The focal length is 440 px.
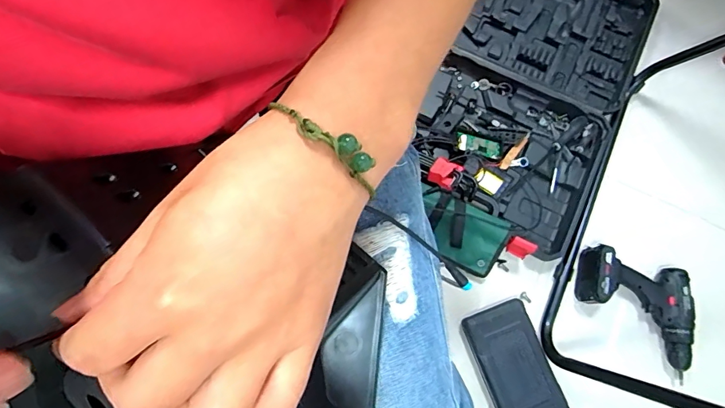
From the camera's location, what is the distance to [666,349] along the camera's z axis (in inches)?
30.97

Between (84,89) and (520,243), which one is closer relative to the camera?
(84,89)

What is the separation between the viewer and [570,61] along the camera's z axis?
36.94 inches

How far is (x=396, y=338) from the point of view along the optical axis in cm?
32.2

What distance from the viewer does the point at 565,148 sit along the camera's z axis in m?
0.877

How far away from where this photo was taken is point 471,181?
31.82 inches

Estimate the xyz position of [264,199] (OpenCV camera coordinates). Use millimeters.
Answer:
(-34, -1, 149)

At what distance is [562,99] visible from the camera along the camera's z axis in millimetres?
896

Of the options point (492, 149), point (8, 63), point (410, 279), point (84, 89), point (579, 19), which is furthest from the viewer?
point (579, 19)

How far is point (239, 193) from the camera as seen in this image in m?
0.148

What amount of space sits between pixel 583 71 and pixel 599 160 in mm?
214

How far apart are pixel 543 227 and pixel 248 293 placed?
80.5cm

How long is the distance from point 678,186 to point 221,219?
1.110m

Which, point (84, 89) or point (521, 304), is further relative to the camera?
point (521, 304)

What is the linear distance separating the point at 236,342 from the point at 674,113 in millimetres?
1108

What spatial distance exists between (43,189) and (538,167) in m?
0.846

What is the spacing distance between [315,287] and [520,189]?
77.7 cm

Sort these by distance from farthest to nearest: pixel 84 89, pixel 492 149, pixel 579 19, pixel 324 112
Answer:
pixel 579 19, pixel 492 149, pixel 84 89, pixel 324 112

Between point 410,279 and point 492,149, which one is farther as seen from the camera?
point 492,149

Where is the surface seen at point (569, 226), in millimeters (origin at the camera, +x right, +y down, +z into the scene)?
(399, 44, 840)

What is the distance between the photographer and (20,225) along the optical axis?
0.675 feet

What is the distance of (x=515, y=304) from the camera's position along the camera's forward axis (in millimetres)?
786

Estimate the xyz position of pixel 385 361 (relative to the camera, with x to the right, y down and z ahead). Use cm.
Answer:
(1.6, 11.5, 31.6)
